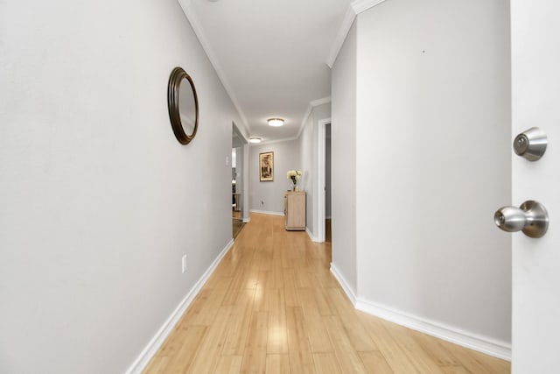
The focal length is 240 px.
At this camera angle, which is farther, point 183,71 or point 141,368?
point 183,71

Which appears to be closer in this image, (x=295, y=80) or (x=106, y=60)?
(x=106, y=60)

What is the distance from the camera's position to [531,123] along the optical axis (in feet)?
1.54

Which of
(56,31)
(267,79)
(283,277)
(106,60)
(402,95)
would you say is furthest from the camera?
(267,79)

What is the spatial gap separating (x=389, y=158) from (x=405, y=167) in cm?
12

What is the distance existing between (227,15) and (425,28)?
148 centimetres

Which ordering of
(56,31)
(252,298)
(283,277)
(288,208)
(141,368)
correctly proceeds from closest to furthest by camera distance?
(56,31)
(141,368)
(252,298)
(283,277)
(288,208)

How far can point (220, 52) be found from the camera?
8.37ft

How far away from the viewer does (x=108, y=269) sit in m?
1.03

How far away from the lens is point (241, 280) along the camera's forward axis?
239 centimetres

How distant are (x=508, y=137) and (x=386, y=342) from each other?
1.34 m

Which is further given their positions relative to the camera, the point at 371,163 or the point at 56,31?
the point at 371,163

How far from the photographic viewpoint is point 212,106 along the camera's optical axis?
8.69 ft

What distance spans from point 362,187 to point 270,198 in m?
5.74

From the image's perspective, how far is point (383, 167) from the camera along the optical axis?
68.9 inches

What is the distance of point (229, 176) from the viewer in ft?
12.1

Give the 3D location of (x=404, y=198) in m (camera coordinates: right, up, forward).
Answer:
(0.85, -0.08, 1.66)

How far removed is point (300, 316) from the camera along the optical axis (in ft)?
5.75

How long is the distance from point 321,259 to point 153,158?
93.6 inches

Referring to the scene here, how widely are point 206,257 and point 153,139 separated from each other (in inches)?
54.4

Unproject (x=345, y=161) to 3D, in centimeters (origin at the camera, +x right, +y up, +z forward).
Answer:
(59, 23, 222)

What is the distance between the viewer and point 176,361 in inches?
51.8

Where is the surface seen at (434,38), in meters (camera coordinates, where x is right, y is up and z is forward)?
(0.97, 0.93, 1.53)
